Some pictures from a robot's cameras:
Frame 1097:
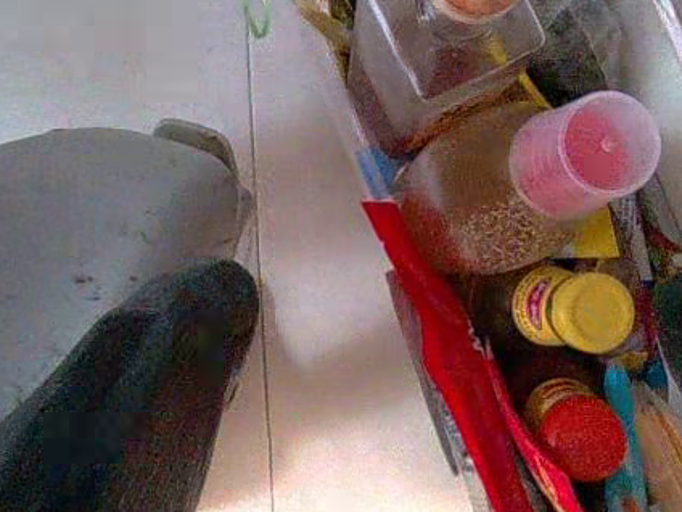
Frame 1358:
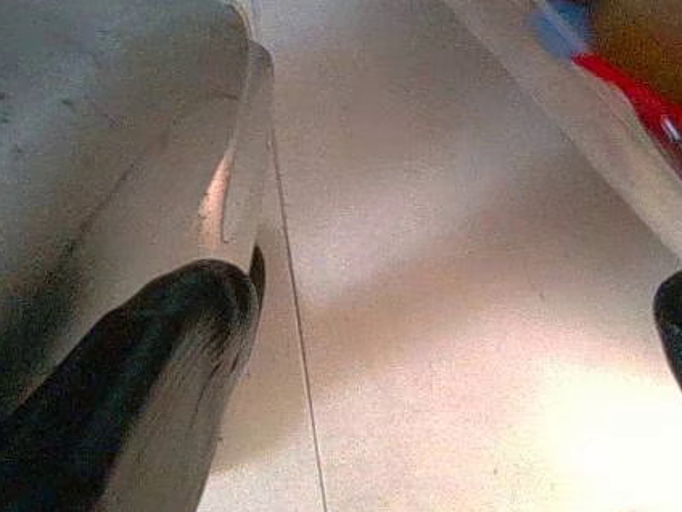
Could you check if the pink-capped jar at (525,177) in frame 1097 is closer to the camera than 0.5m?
Yes.
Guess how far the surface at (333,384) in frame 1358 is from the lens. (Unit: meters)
0.516m.
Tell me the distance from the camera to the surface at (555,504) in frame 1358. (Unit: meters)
0.506m.
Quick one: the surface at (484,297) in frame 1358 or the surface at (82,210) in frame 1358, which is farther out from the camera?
The surface at (484,297) in frame 1358.
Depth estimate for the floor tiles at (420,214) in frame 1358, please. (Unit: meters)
0.516m.
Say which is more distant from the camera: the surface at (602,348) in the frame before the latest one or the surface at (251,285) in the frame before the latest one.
The surface at (602,348) in the frame before the latest one.
